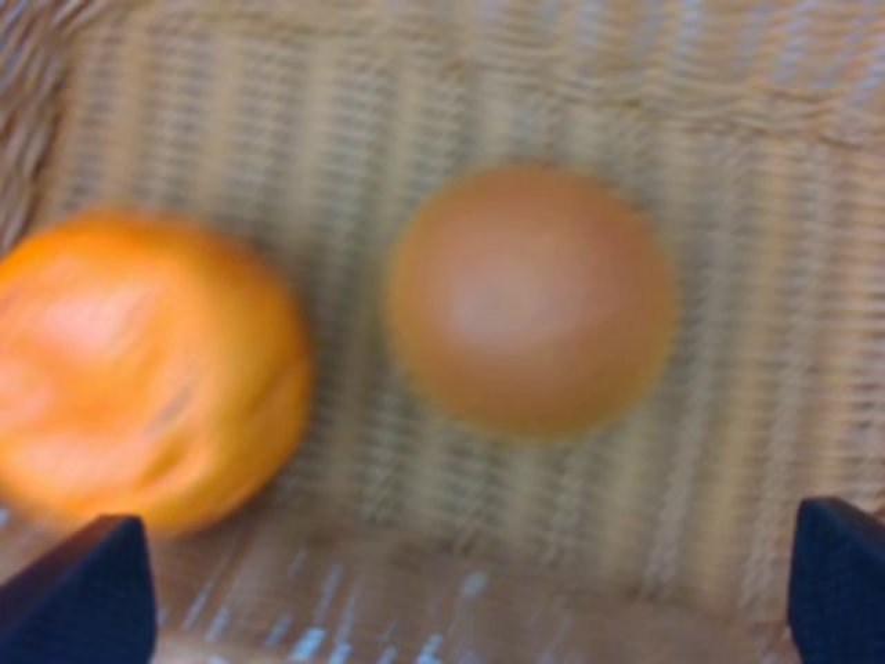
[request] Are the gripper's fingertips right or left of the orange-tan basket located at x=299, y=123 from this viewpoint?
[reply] right
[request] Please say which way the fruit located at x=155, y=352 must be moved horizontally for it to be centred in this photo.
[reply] right
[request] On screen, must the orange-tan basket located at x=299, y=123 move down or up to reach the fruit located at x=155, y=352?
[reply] down
